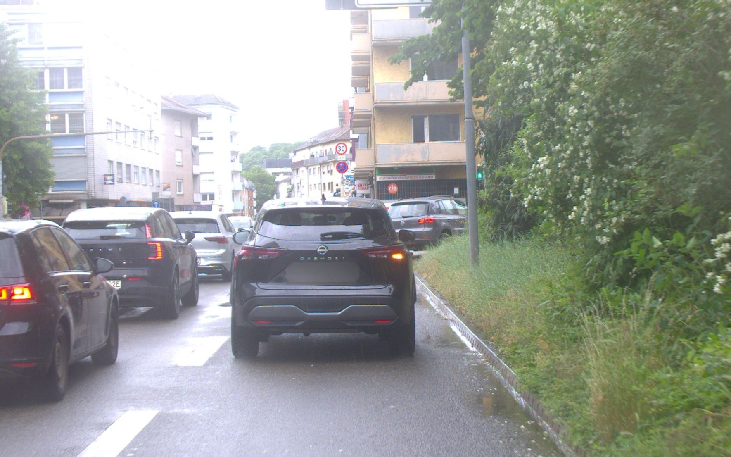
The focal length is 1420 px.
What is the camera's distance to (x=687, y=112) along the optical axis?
9.14 m

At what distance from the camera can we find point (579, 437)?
8.31 meters

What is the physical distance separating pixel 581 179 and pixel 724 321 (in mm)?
2987

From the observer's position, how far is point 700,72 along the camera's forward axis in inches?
377

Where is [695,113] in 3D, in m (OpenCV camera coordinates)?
(2.15, -0.74, 9.24)

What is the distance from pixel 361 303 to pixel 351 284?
0.20m

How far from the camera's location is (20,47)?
7361 centimetres

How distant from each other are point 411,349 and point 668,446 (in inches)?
253

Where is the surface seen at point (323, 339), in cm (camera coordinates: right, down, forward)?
(-40, 102, 1318)

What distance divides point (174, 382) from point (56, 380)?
6.43ft

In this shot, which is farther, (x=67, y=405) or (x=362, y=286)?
(x=362, y=286)

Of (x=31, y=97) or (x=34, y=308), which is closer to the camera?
(x=34, y=308)

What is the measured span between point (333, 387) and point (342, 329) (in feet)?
1.75

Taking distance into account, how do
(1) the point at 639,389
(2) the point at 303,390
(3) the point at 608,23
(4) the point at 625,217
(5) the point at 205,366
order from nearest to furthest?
(1) the point at 639,389, (3) the point at 608,23, (4) the point at 625,217, (2) the point at 303,390, (5) the point at 205,366

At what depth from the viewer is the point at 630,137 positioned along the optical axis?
413 inches

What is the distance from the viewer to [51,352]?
1070 centimetres

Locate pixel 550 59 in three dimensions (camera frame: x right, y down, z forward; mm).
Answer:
(1440, -1305, 11012)

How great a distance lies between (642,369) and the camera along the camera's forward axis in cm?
841

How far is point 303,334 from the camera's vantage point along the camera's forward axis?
1317cm

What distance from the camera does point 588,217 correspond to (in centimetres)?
1054

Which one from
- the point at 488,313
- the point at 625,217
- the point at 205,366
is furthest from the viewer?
the point at 488,313

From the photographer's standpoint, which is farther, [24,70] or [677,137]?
[24,70]

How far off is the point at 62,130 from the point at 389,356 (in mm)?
63315
